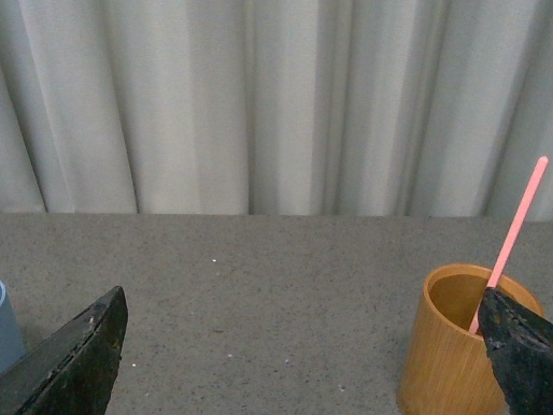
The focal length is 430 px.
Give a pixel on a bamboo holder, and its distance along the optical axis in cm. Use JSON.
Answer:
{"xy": [464, 358], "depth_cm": 30.0}

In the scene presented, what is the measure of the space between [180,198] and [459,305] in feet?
1.356

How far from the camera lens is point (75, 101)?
1.769 feet

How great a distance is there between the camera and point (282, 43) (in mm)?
538

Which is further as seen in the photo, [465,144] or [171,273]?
[465,144]

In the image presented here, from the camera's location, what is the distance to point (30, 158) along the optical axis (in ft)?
2.013

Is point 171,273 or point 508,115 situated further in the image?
point 508,115

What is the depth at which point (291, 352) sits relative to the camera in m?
0.431

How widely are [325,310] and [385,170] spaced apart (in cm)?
24.3

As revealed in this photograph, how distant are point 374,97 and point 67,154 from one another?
1.412 feet

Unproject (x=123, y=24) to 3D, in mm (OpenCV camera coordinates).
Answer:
(-193, -231, 526)

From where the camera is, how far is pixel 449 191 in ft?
2.152

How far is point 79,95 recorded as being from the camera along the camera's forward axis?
535 millimetres

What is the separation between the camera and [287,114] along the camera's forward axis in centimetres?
58.4

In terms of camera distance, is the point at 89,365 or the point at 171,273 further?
the point at 171,273

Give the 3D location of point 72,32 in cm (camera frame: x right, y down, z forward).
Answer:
(-24.4, -20.9, 49.6)

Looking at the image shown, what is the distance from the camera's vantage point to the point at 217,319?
1.522ft

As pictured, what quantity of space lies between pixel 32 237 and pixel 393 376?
1.635 ft
